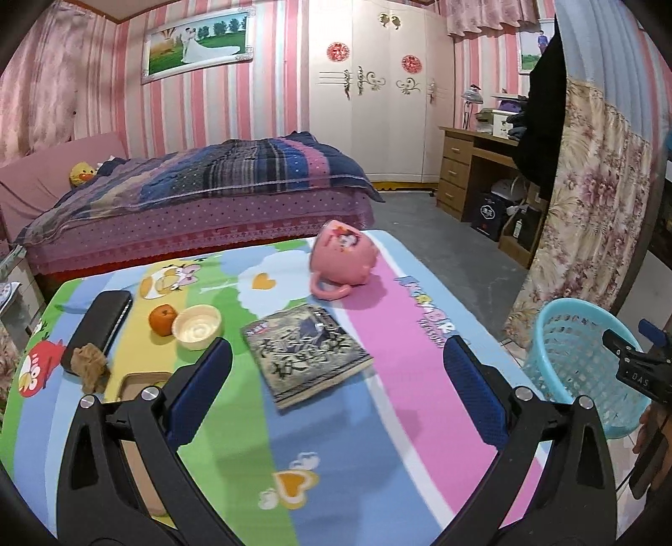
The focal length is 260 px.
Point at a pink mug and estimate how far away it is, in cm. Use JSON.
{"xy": [342, 258], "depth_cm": 31.5}
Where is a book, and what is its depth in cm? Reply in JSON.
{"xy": [305, 355], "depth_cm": 23.3}
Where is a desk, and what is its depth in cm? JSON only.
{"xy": [403, 420], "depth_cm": 18.9}
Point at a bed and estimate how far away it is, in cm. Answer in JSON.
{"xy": [202, 202], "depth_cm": 92.5}
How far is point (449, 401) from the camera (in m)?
0.20
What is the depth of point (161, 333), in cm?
25.3
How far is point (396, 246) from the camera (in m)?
0.44
